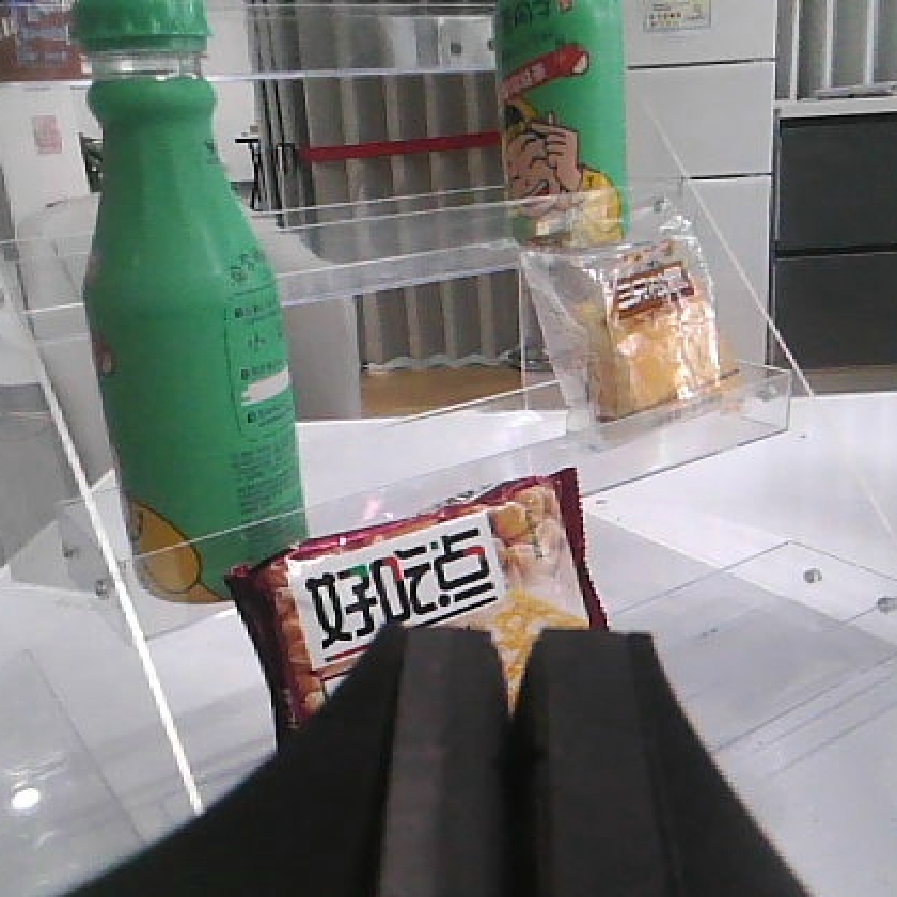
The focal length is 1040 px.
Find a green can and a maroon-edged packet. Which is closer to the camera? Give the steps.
Green can: at (560, 105), depth ≈ 51.1 cm
Maroon-edged packet: at (419, 599), depth ≈ 37.0 cm
Compare the depths: 37.0 < 51.1
Answer: maroon-edged packet
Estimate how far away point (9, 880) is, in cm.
39.8
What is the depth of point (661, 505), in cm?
71.7
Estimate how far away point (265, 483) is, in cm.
37.8
